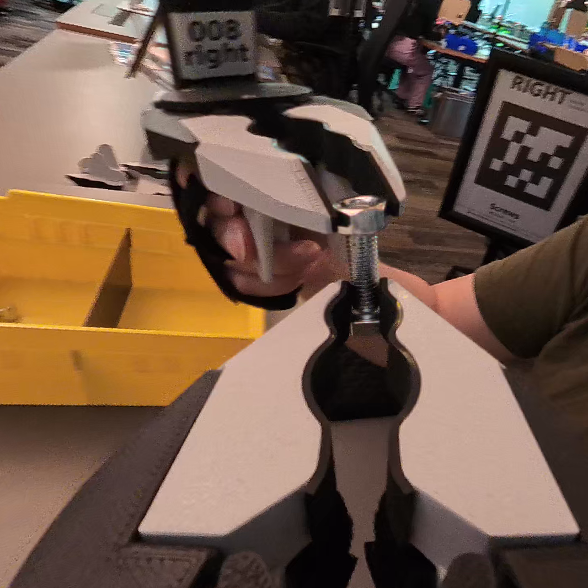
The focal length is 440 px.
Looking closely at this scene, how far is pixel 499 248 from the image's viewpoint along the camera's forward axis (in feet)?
2.87

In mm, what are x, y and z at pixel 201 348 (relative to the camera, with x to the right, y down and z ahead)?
(-72, 47, 385)

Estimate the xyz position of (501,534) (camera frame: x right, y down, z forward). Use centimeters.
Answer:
(3.0, 3.5, 5.7)

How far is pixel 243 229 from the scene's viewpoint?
0.619ft

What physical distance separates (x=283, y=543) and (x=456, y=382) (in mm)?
44

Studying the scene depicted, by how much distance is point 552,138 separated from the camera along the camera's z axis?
2.317 feet

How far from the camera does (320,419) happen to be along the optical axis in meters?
0.08

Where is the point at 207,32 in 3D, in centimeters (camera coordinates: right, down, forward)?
(-3.8, -12.4, 23.4)

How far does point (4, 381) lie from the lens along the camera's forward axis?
1.313 feet

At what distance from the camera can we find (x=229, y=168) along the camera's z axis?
0.15m

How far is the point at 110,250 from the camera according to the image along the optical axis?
555 millimetres

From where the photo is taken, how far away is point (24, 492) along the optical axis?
14.21 inches

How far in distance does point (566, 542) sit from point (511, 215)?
2.833 ft

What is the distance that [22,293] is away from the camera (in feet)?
1.79
